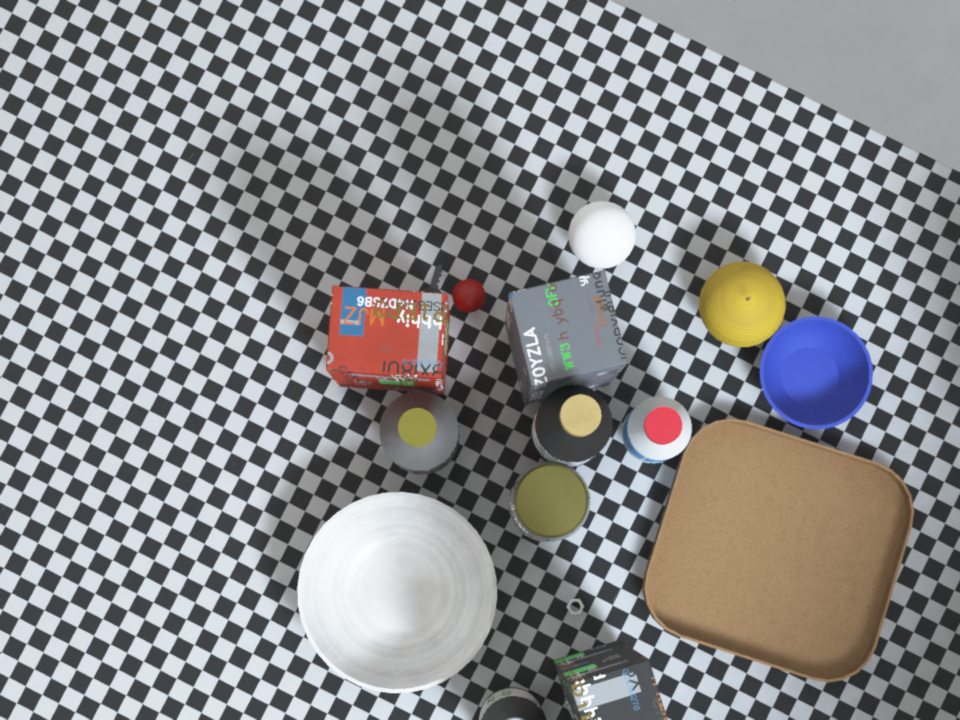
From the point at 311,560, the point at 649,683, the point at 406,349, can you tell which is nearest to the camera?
the point at 649,683

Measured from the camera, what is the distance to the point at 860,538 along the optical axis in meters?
1.65

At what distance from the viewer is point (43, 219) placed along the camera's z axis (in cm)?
167.3

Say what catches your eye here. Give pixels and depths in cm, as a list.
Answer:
- box (388, 339): 150.1 cm
- jar (549, 501): 154.1 cm

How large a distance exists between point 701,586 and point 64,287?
1.967ft

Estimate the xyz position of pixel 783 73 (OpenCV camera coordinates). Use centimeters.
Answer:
(39.9, -37.7, 255.9)

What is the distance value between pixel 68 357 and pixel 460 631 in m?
0.41

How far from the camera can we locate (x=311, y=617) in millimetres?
1602

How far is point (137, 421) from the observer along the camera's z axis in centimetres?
165.7

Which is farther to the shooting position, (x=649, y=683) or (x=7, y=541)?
(x=7, y=541)

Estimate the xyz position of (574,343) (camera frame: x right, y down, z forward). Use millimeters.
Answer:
(71, -12, 1457)

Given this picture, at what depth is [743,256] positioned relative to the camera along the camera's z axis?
1.67 metres

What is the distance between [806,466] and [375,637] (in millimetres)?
392

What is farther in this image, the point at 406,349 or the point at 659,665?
the point at 659,665

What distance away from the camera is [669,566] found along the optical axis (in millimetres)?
1643

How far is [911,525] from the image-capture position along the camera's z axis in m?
1.63

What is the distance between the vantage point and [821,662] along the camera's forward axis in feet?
5.37

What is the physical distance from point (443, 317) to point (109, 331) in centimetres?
33.1
